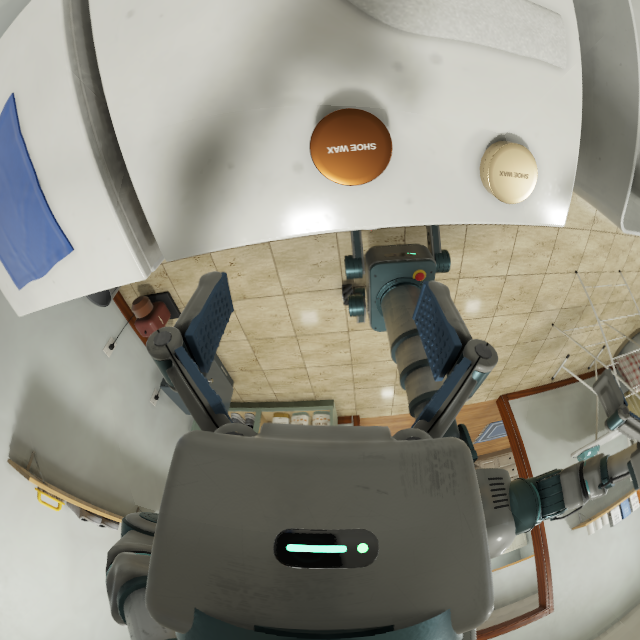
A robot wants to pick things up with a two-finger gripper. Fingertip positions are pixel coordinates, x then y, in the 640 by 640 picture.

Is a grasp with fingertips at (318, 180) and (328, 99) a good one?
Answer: Yes

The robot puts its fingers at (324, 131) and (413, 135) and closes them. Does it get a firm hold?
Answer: No

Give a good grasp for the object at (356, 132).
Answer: [[313, 168], [386, 122]]

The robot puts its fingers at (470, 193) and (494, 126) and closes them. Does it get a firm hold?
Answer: No

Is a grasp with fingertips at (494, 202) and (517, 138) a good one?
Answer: Yes

